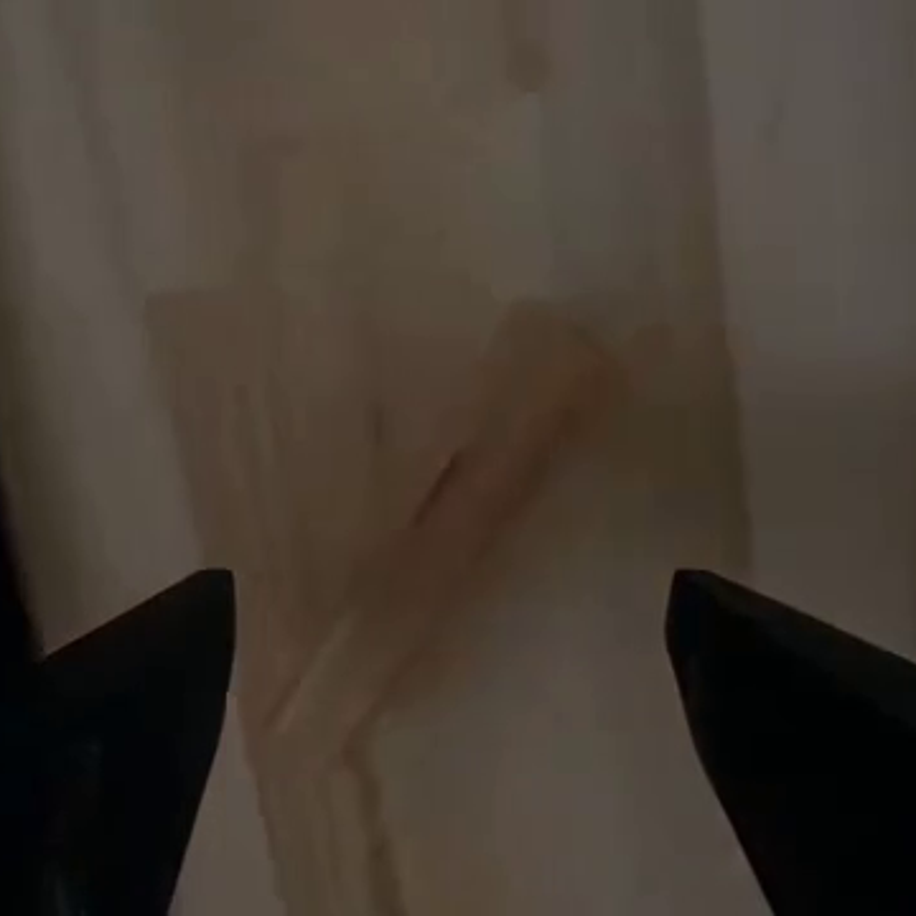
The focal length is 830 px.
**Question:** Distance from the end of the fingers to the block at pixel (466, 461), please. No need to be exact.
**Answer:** 3 cm

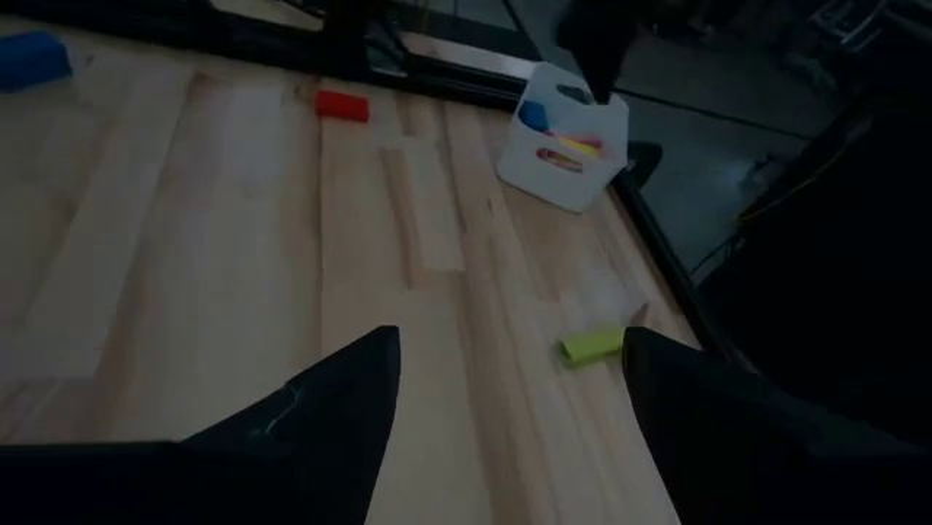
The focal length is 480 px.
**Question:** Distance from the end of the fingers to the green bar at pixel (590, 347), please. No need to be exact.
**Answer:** 34 cm

